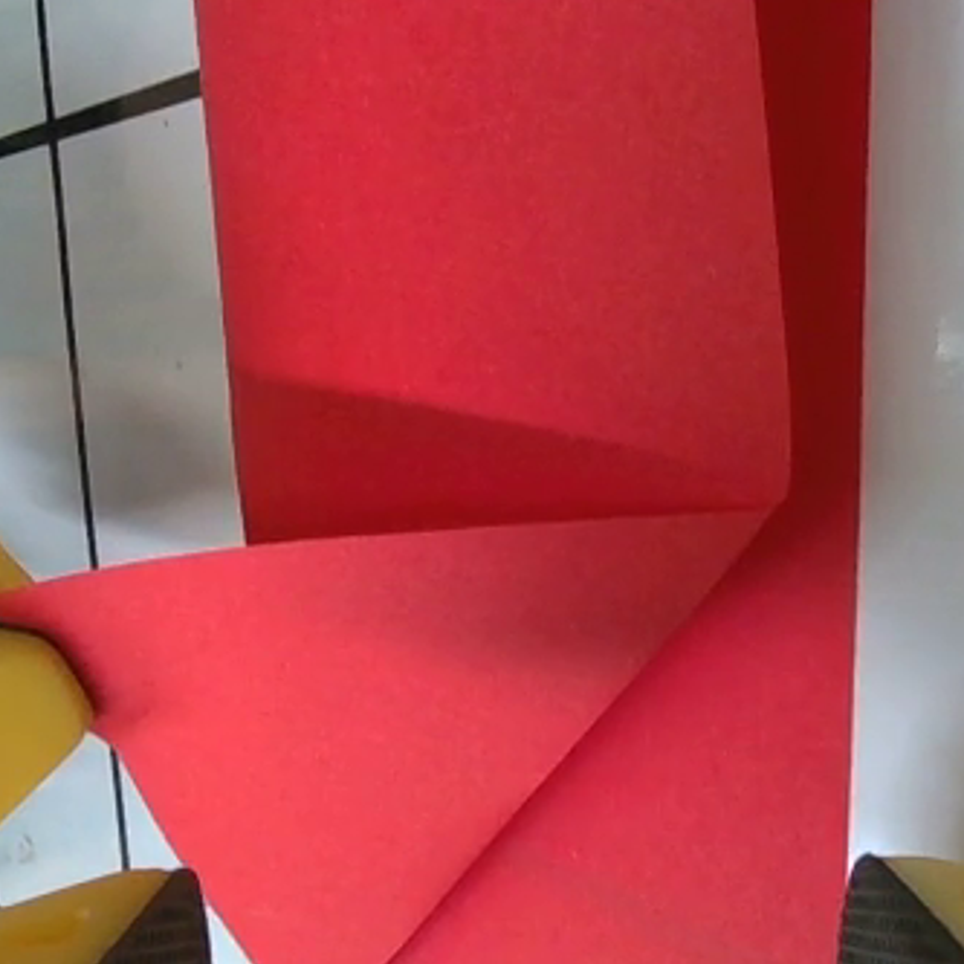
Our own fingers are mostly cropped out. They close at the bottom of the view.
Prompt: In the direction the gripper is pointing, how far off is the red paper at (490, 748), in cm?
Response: 3.4 cm

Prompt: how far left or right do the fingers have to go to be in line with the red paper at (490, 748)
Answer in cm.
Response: left: 0.3 cm

